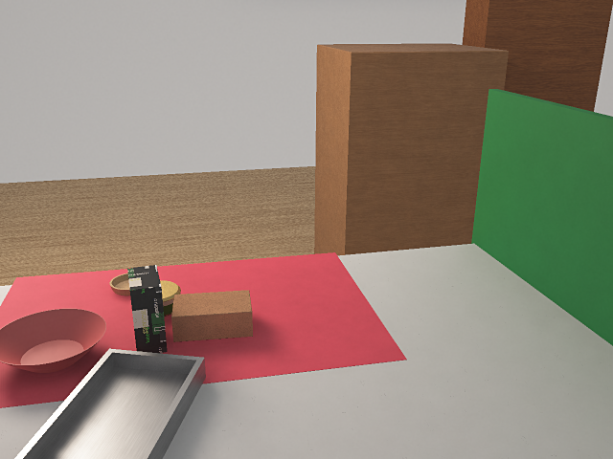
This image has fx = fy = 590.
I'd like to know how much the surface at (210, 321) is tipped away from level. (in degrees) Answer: 90
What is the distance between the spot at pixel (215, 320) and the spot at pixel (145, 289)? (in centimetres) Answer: 13.1
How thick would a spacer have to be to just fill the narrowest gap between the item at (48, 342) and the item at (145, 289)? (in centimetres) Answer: 4.0
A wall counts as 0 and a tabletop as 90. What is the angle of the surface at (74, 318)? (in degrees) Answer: 45
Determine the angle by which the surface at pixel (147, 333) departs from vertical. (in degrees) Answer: 0
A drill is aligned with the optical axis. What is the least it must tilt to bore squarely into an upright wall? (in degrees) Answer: 21
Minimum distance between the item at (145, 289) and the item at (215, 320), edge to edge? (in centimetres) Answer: 1.3
